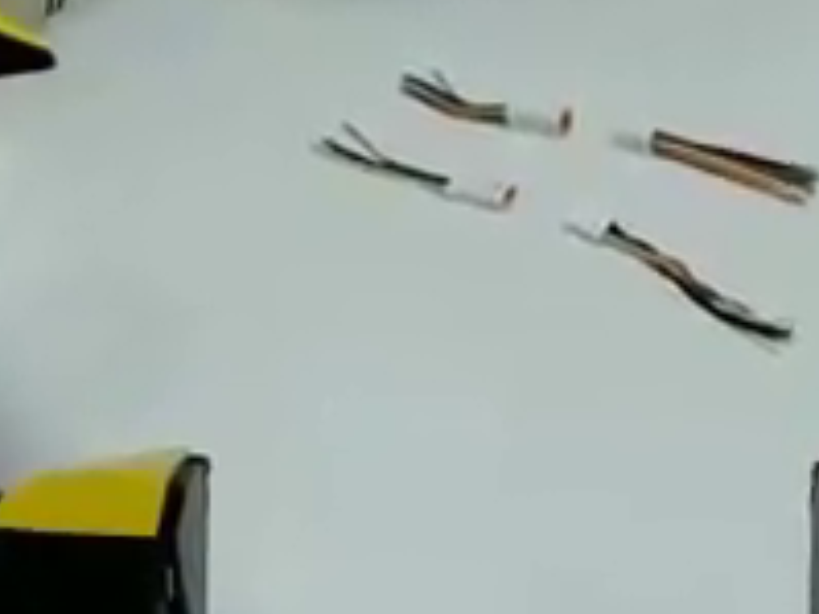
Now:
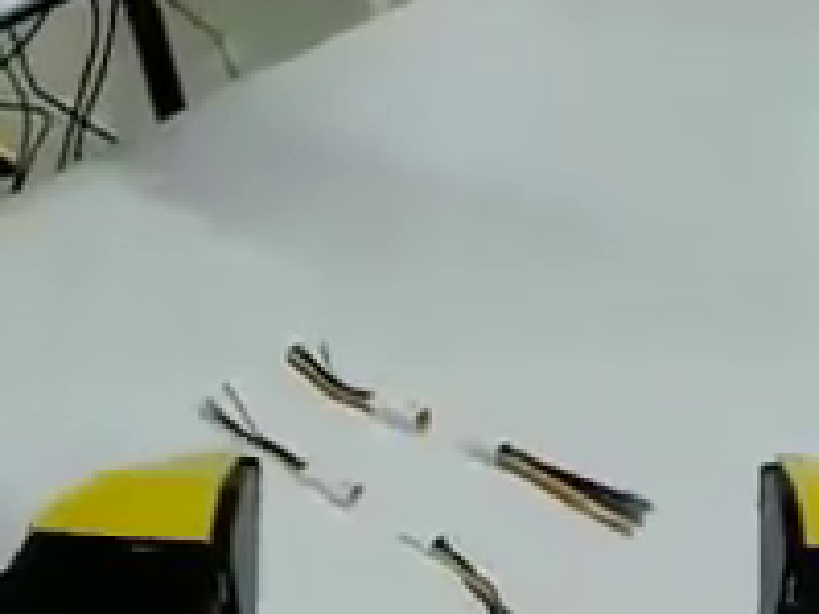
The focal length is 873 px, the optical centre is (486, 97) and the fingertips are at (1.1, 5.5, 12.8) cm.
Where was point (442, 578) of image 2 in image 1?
[618, 262]
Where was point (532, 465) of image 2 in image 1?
[691, 148]
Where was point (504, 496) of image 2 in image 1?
[667, 180]
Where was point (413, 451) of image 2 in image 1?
[560, 151]
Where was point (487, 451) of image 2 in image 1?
[640, 140]
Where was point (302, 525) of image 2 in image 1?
[452, 235]
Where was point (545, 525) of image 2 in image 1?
[719, 201]
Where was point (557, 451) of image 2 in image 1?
[710, 135]
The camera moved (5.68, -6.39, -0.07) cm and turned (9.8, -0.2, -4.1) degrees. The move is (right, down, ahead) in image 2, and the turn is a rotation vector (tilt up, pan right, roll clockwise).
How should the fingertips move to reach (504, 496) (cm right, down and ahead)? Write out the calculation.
In image 1: (667, 180)
Lens distortion: significant, but it mostly cancels in the depth
Corrected for the turn = (667, 180) rotated by (-9.8, 0.2, 4.1) degrees = (664, 348)
Parallax in x = 664 - 504 = 160 px
Pixels from centre = 664 - 486 = 178 px
Depth = (focal length * move right - pixels from centre * move ahead) / parallax = (873 * 5.68 - 178 * (-0.07)) / 160 = (4958.64 - (-12.46)) / 160 = 4971.1 / 160 = 31.1 cm
Right of the camera ≈ 0.7 cm
Down from the camera ≈ 15.3 cm
From the fingertips = (right, down, depth) - fingertips = (0.7, 15.3, 31.1) - (1.1, 5.5, 12.8) = (-0.4, 9.8, 18.3) cm
Between the fingers? no
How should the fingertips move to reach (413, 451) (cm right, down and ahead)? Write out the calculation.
In image 1: (560, 151)
Lens distortion: too large to triangulate
Depth ≈ 34.2 cm
Right of the camera ≈ -3.0 cm
Down from the camera ≈ 14.7 cm
From the fingertips = (right, down, depth) - fingertips = (-3.0, 14.7, 34.2) - (1.1, 5.5, 12.8) = (-4.1, 9.2, 21.4) cm
Between the fingers? no
